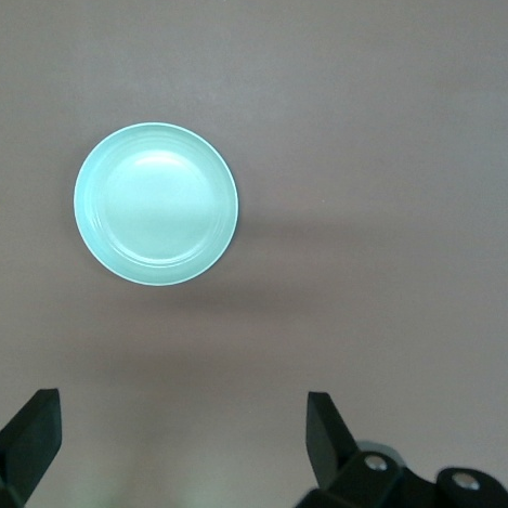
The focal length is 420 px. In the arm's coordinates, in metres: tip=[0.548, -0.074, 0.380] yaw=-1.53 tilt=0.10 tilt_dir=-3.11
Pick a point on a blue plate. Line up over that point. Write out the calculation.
Blue plate: pixel (154, 194)
Where the gripper would land: (204, 234)
Offset right in the image ≈ -0.063 m
Offset up in the image ≈ 0.051 m
Image right, in the arm's axes = (cos(yaw), sin(yaw)) = (cos(-1.53), sin(-1.53)) = (0.041, -0.999)
Image up, in the arm's axes = (-sin(yaw), cos(yaw)) = (0.999, 0.041)
Move = offset right × image right + offset up × image up = -0.063 × (0.041, -0.999) + 0.051 × (0.999, 0.041) = (0.048, 0.065) m
Goal = tip + move = (0.548, -0.074) + (0.048, 0.065) = (0.596, -0.009) m
Length of the move = √(0.048² + 0.065²) = 0.081 m
Already lined up (within 0.02 m)? 0.081 ≥ 0.02, so no
